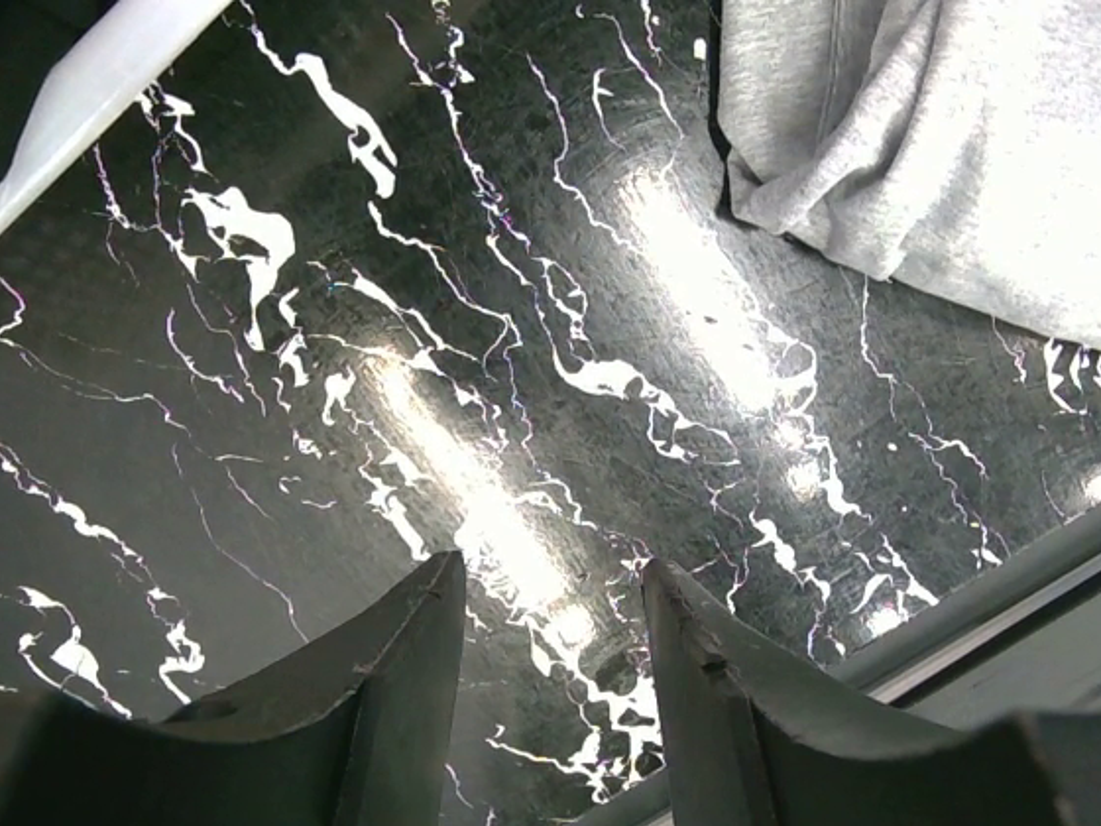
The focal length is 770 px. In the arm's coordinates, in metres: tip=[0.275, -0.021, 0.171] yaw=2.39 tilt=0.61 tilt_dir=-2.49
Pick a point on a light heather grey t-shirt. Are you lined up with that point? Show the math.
Light heather grey t-shirt: pixel (980, 152)
Spot straight below the gripper: (512, 420)
Offset right in the picture ≈ 0.146 m
Offset up in the picture ≈ 0.097 m
Picture right, in the arm's axes = (cos(yaw), sin(yaw)) = (cos(2.39), sin(2.39)) = (-0.731, 0.683)
Picture up, in the arm's axes = (-sin(yaw), cos(yaw)) = (-0.683, -0.731)
Move = offset right × picture right + offset up × picture up = 0.146 × (-0.731, 0.683) + 0.097 × (-0.683, -0.731) = (-0.173, 0.029) m
Target = tip + move = (0.275, -0.021) + (-0.173, 0.029) = (0.102, 0.008) m
Length of the move = √((-0.173)² + 0.029²) = 0.175 m
Lined up (within 0.02 m)? 0.175 ≥ 0.02, so no
